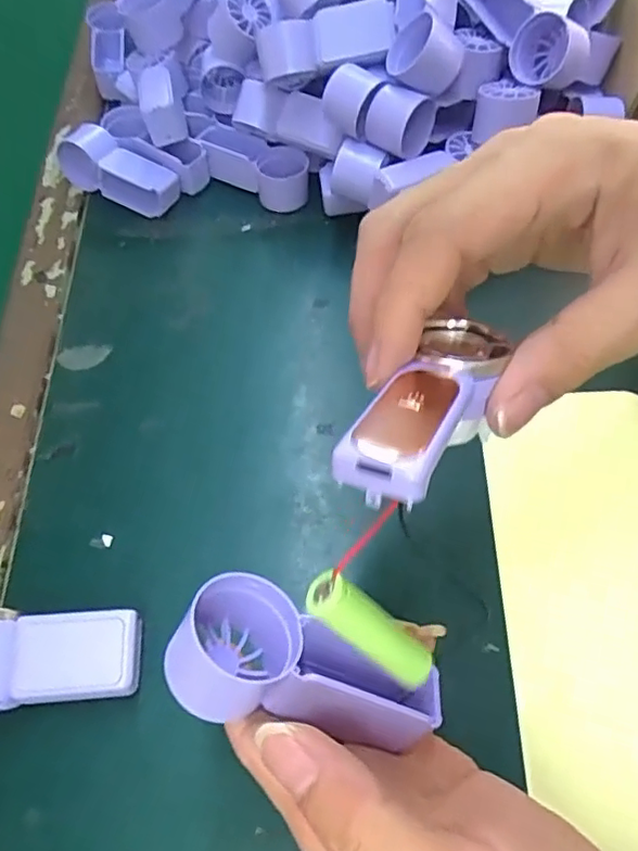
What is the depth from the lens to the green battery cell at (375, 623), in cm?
19.5
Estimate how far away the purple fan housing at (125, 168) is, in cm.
48.3
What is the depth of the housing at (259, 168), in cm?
48.4
